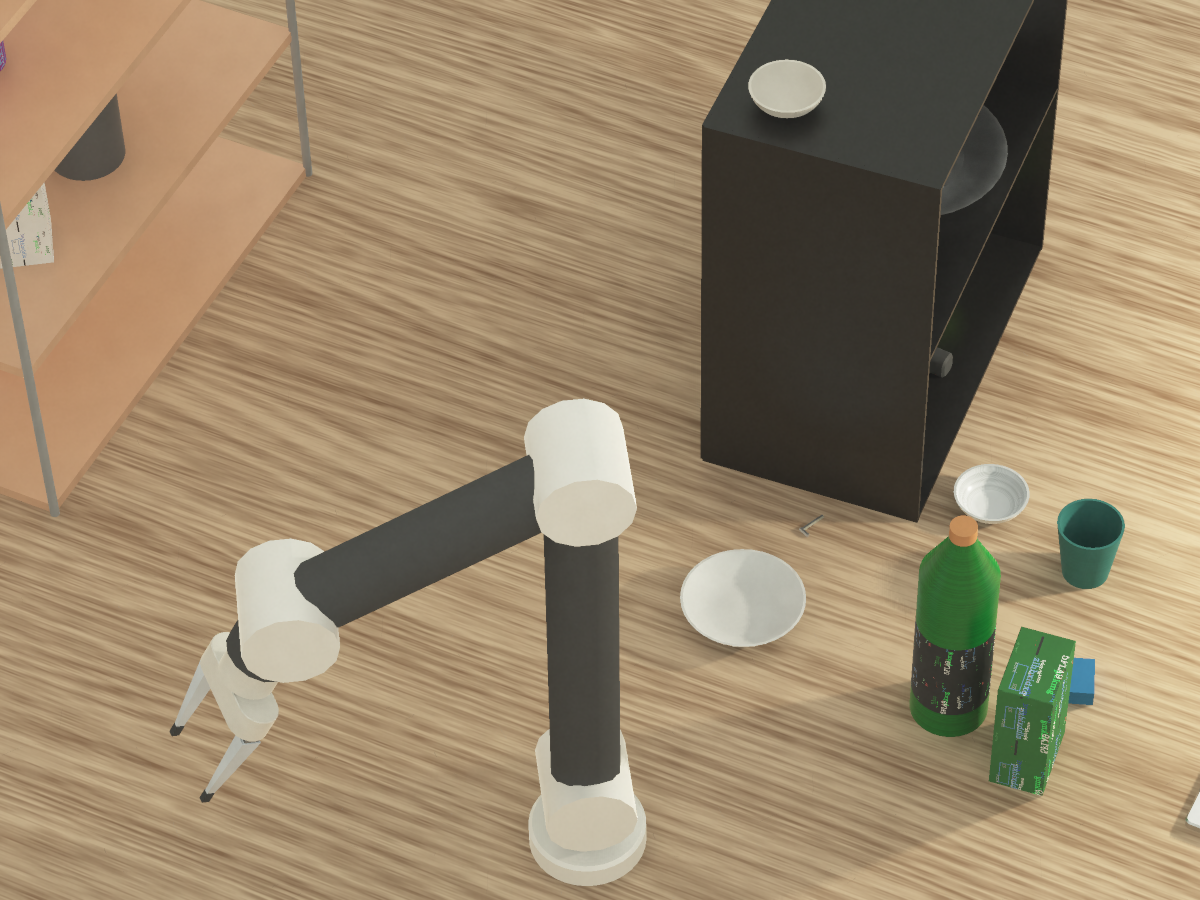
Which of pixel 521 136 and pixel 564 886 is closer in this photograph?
pixel 564 886

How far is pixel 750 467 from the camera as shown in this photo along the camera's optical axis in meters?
4.46

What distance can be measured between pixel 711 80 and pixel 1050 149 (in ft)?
1.78

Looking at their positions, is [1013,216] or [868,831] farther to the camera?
[1013,216]

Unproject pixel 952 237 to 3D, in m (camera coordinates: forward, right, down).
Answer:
(4.339, 0.406, -0.245)

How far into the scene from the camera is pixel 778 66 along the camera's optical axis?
410.8 cm

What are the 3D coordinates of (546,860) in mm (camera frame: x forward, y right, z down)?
(4070, -58, 443)

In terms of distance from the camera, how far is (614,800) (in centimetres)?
398.4

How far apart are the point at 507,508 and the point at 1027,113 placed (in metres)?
1.11

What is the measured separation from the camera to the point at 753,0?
502.7 centimetres

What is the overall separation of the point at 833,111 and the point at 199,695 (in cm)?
93.1

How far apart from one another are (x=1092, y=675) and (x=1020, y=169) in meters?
0.71

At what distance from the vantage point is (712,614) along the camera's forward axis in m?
4.32

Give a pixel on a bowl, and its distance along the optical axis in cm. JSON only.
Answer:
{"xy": [991, 493], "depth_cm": 443.8}

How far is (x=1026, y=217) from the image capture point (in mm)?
4678

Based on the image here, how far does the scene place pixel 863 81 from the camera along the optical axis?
4.12 metres

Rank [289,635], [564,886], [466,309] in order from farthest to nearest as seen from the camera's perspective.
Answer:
[466,309], [564,886], [289,635]

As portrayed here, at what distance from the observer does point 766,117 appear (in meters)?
4.09
